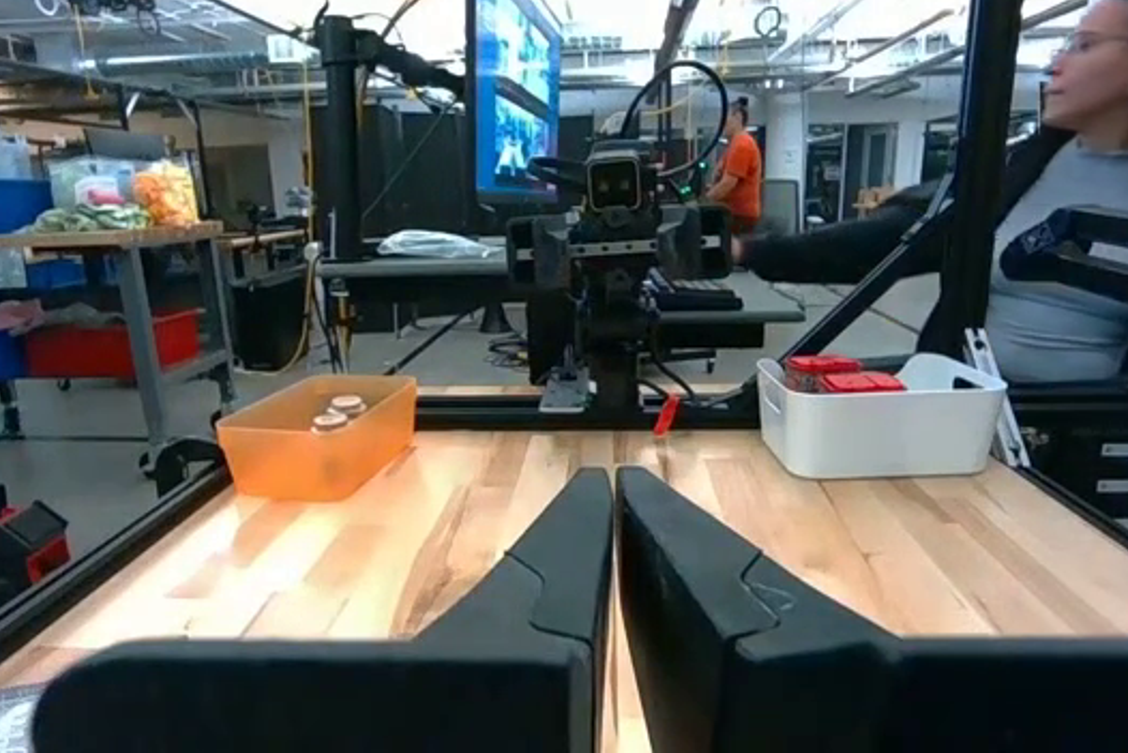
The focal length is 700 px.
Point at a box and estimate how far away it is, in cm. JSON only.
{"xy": [292, 464], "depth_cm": 61.3}
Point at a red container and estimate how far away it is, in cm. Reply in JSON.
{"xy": [73, 352], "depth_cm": 311.9}
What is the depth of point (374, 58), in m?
1.17
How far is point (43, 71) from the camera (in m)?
4.48
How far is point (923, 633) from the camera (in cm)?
40.8
